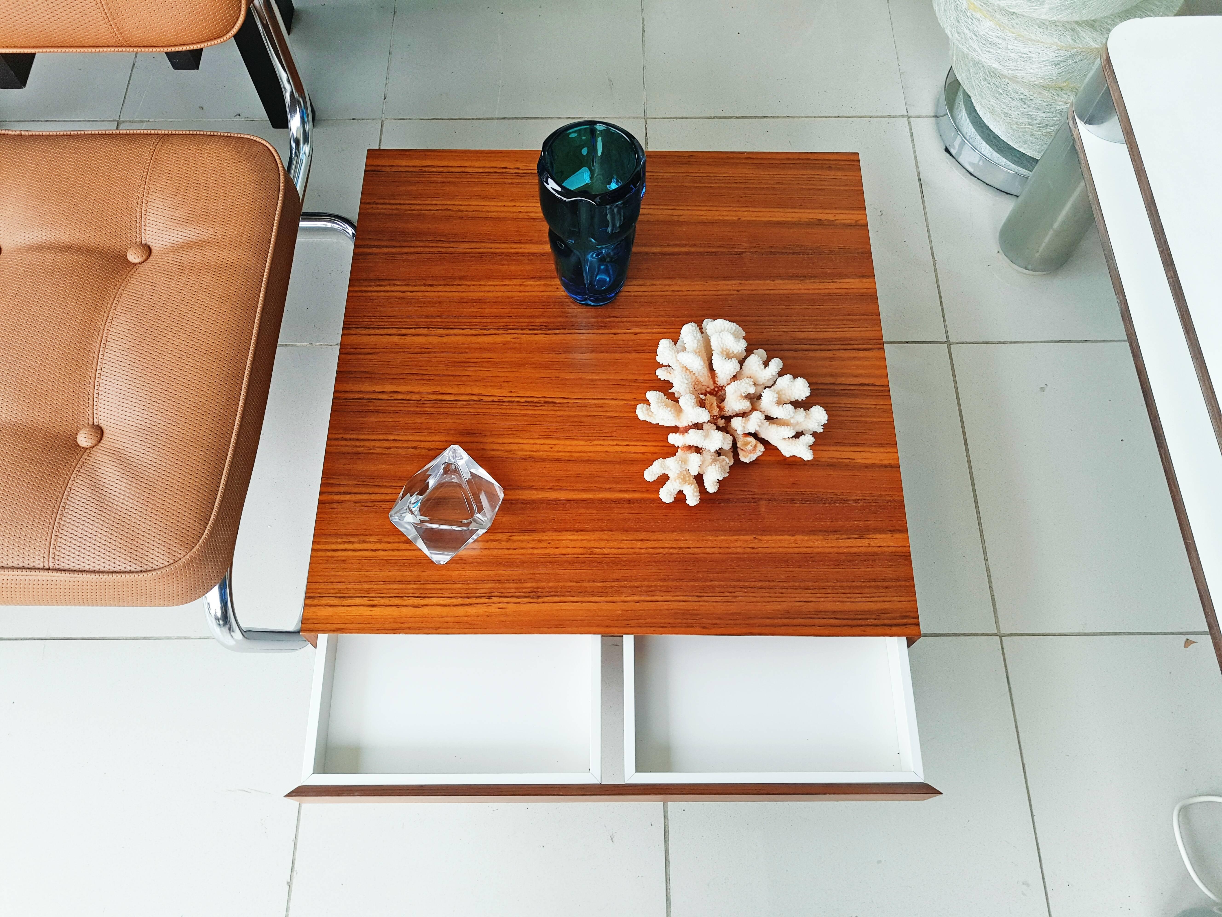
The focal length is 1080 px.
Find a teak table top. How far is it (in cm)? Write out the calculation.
Pixel: (580, 399)
Edge pixels: (336, 389), (893, 428)
Apparent size = √((893 - 336)² + (428 - 389)²) = 558 px
Actual size ≈ 62.1 cm
Distance from the camera = focal length × actual size / apparent size = 1080 × 62.1 / 558 = 120.2 cm
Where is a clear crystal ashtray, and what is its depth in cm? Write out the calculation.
Pixel: (447, 505)
Edge pixels: (412, 543), (480, 467)
Apparent size = √((480 - 412)² + (543 - 467)²) = 102 px
Actual size ≈ 10.7 cm
Distance from the camera = focal length × actual size / apparent size = 1080 × 10.7 / 102 = 113.3 cm
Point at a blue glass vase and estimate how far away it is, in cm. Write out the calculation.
Pixel: (590, 207)
Edge pixels: (590, 121), (593, 305)
Apparent size = √((593 - 590)² + (305 - 121)²) = 184 px
Actual size ≈ 19.1 cm
Distance from the camera = focal length × actual size / apparent size = 1080 × 19.1 / 184 = 112.1 cm
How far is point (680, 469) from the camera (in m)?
1.14
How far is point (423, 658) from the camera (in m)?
1.21
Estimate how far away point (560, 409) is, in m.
1.20
